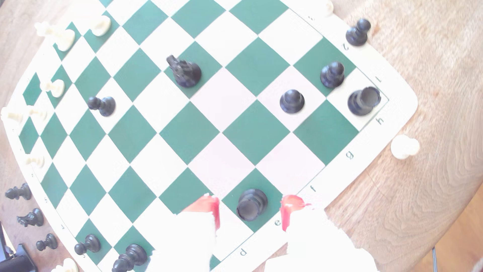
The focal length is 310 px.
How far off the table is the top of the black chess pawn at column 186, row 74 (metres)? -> 0.034m
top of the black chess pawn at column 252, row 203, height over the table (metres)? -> 0.037m
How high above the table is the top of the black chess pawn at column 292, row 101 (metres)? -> 0.030m
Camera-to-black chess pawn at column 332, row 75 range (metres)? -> 0.201m
